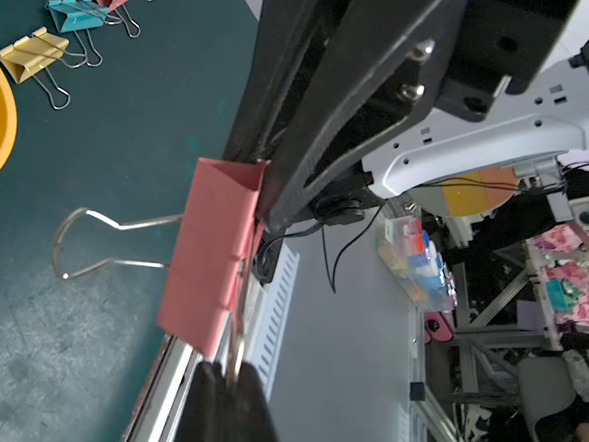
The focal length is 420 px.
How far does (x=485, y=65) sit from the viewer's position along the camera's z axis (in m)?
0.137

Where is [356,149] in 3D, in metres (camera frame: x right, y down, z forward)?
(0.019, -0.022, 0.134)

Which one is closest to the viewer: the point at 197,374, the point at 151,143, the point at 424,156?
the point at 197,374

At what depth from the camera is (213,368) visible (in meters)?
0.093

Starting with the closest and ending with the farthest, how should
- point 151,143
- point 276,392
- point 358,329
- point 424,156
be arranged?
point 151,143, point 424,156, point 276,392, point 358,329

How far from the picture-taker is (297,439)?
0.517 metres

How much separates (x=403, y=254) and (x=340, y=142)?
0.770 meters

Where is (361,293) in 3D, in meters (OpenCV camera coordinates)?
(0.106, 0.109, 0.760)

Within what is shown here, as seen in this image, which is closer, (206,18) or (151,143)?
(151,143)

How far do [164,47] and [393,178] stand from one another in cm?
28.4

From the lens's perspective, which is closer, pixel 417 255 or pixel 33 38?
pixel 33 38

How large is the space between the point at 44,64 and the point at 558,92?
0.430 meters

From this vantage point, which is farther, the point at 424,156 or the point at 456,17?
the point at 424,156

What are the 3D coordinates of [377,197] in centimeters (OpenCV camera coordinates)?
(8.8, -2.8, 48.5)

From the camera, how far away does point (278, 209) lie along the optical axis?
0.366 feet

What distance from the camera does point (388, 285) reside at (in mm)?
890

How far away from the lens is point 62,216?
0.296 meters

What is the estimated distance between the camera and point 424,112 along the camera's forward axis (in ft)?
0.477

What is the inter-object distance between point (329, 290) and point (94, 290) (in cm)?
40.2

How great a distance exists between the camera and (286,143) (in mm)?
107

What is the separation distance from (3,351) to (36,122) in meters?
0.152

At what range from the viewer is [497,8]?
12.1 cm

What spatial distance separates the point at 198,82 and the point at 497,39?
1.312 ft
